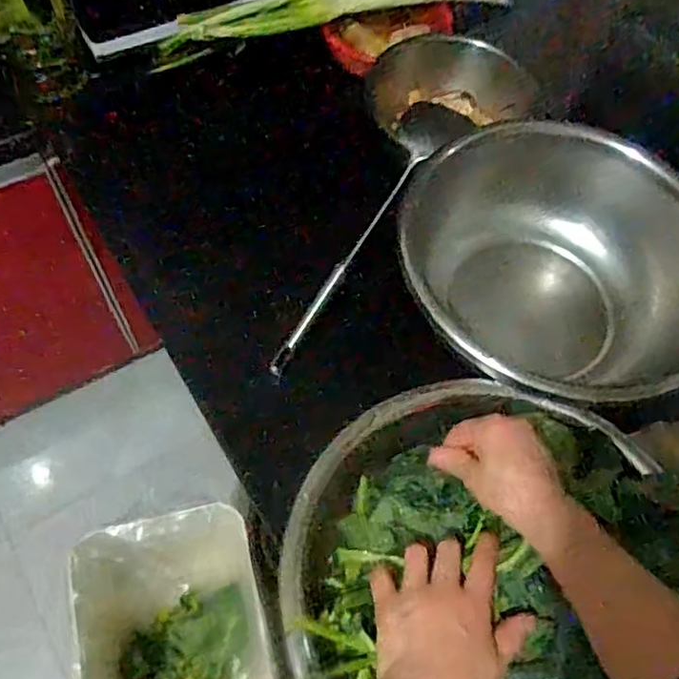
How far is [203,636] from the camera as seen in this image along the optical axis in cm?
73.8

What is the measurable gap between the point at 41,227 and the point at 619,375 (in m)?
1.063

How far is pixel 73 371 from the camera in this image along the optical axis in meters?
1.334

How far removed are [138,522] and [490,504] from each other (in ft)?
1.174

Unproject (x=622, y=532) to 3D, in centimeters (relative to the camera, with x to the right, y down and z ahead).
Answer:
(22.7, 15.5, 50.8)

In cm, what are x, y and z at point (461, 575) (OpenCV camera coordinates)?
(9.5, 18.4, 49.0)

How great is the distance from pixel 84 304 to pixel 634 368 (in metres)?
1.061

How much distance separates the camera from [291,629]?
46.1cm

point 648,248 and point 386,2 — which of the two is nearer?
point 648,248

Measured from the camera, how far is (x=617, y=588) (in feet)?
1.355

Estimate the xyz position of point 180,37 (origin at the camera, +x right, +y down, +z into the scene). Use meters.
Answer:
(-0.197, -0.374, 0.809)

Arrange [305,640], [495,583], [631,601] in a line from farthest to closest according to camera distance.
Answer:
[495,583] > [305,640] > [631,601]

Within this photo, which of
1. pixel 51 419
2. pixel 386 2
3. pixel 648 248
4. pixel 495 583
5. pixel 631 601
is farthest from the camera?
pixel 51 419

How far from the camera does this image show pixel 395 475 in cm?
55.9

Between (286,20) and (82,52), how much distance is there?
25.5 cm

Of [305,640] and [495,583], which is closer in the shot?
[305,640]

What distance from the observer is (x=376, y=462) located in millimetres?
556

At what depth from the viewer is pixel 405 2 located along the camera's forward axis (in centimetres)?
86.8

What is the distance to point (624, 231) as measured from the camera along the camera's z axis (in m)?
0.699

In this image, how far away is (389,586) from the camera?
483mm

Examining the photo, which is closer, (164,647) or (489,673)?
(489,673)

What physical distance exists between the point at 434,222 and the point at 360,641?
435mm

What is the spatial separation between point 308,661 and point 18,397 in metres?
1.051
